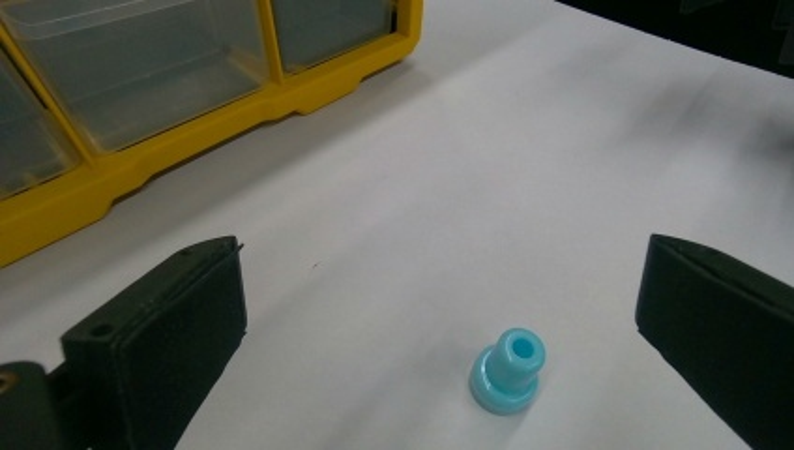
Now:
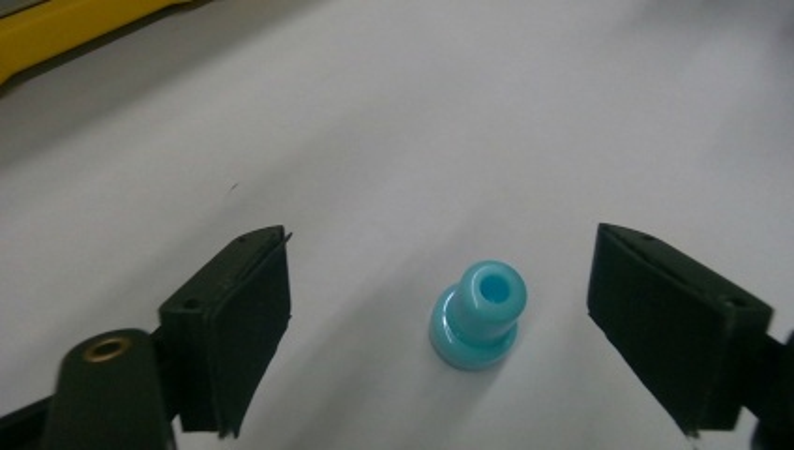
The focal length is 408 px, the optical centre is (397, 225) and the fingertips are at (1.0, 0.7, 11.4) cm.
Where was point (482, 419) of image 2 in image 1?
out of view
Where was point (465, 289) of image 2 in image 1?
[501, 347]
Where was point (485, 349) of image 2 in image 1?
[514, 397]
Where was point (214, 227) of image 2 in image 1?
[297, 301]
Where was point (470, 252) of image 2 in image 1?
[500, 321]
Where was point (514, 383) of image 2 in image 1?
[536, 426]
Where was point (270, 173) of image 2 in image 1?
[342, 256]
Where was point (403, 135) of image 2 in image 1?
[445, 227]
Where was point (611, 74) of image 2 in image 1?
[609, 173]
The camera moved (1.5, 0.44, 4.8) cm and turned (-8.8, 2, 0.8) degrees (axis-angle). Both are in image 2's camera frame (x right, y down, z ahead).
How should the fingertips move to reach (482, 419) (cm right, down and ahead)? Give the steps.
Same point in image 1: out of view, so can't triangulate
Depth ~ 12.2 cm
Right of the camera = (x - centre x) * depth / focal length = (482 - 397) * 12.2 / 408 = 2.5 cm
Down from the camera = (y - centre y) * depth / focal length = (419 - 225) * 12.2 / 408 = 5.8 cm
Offset = (right, down, depth) - fingertips = (2.5, 5.8, 12.2) - (1.0, 0.7, 11.4) = (1.5, 5.1, 0.8) cm
Between the fingers? no
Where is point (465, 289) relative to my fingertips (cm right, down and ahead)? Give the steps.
Same point in image 1: (501, 347)
Lens distortion: small
Without the rotation = (501, 347) rotated by (8.8, -2, -0.8) degrees = (484, 279)
Disparity in x = 484 - 465 = 19 px
Pixels from centre = 484 - 397 = 87 px
Depth = (focal length * move right - pixels from centre * move ahead) / disparity = (408 * 1.5 - 87 * 4.8) / 19 = (612 - 417.6) / 19 = 194.4 / 19 = 10.2 cm
Right of the camera = (x - centre x) * depth / focal length = (465 - 397) * 10.2 / 408 = 1.7 cm
Down from the camera = (y - centre y) * depth / focal length = (289 - 225) * 10.2 / 408 = 1.6 cm
Offset = (right, down, depth) - fingertips = (1.7, 1.6, 10.2) - (1.0, 0.7, 11.4) = (0.7, 0.9, -1.2) cm
Between the fingers? yes
